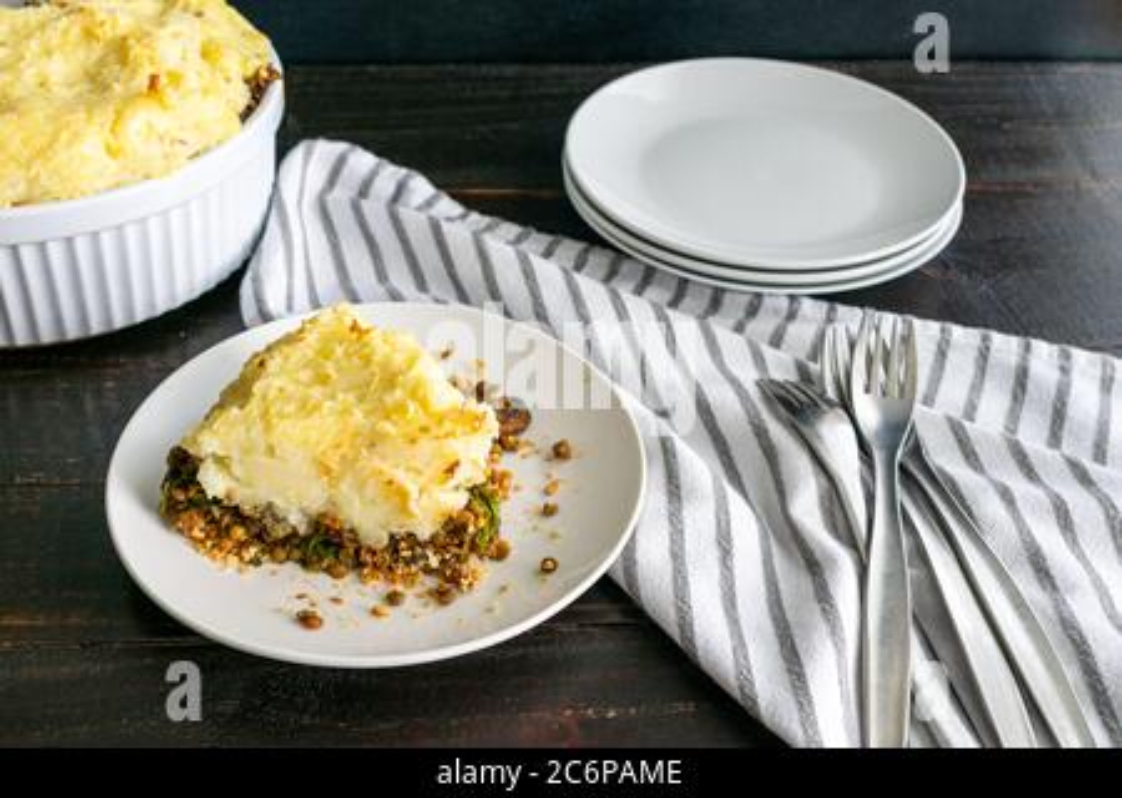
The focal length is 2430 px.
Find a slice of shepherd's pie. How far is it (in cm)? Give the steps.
Position in the image: (345, 462)
Endpoints: (173, 450), (507, 475)
Apparent size = sqrt((507 - 173)**2 + (475 - 450)**2) = 335 px
True size ~ 12.9 cm
Distance = focal length * true size / apparent size = 2430 * 12.9 / 335 = 93.6 cm
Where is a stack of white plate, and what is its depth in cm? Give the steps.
Position in the image: (764, 173)
Endpoints: (564, 153), (958, 198)
Apparent size = sqrt((958 - 564)**2 + (198 - 153)**2) = 397 px
True size ~ 19.6 cm
Distance = focal length * true size / apparent size = 2430 * 19.6 / 397 = 120.0 cm
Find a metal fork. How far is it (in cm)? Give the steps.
Position in the image: (886, 532)
Endpoints: (881, 317), (886, 746)
Apparent size = sqrt((886 - 881)**2 + (746 - 317)**2) = 429 px
True size ~ 16.9 cm
Distance = focal length * true size / apparent size = 2430 * 16.9 / 429 = 95.7 cm
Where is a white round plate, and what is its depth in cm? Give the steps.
Position in the image: (415, 622)
Endpoints: (120, 552), (644, 467)
Apparent size = sqrt((644 - 120)**2 + (552 - 467)**2) = 531 px
True size ~ 20.6 cm
Distance = focal length * true size / apparent size = 2430 * 20.6 / 531 = 94.3 cm
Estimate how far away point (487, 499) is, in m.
0.953
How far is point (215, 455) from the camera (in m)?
0.939
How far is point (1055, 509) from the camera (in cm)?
99.7
